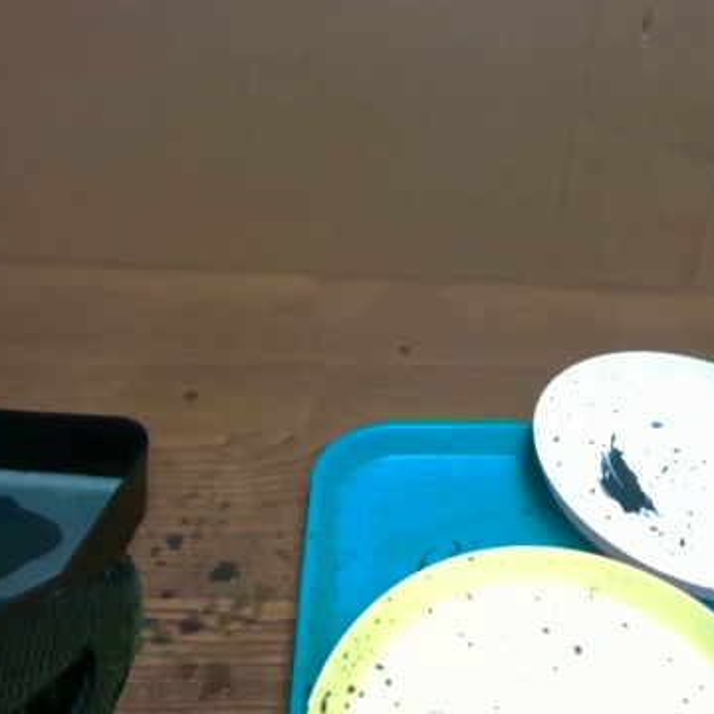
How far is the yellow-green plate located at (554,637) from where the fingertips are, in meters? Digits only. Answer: 0.207
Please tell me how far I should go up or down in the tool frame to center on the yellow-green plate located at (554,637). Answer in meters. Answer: 0.158 down
